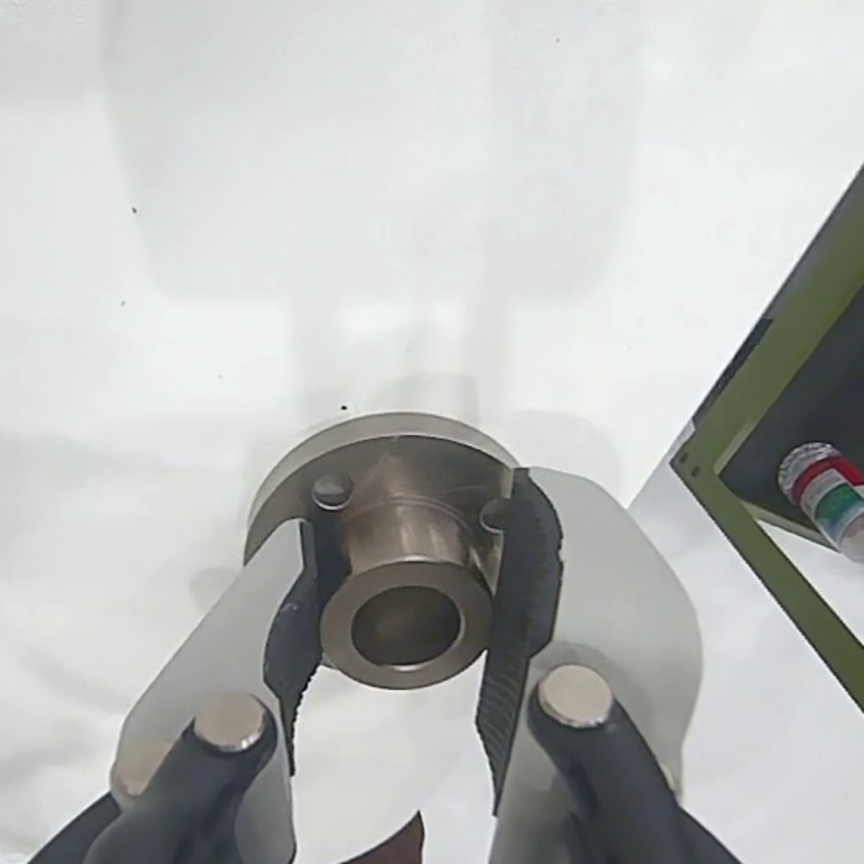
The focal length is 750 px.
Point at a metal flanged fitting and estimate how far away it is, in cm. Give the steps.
Location: (398, 494)
Edge pixels: (354, 677), (393, 413)
Size in pixels = √((393 − 354)² + (677 − 413)²) = 267 px
Physical size ≈ 4.3 cm
Depth = focal length × physical size / size in pixels = 750 × 4.3 / 267 = 12.1 cm
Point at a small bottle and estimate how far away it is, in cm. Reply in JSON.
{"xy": [861, 522], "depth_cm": 65.0}
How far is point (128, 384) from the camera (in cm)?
11.6
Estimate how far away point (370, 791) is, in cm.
18.3
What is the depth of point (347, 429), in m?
0.121
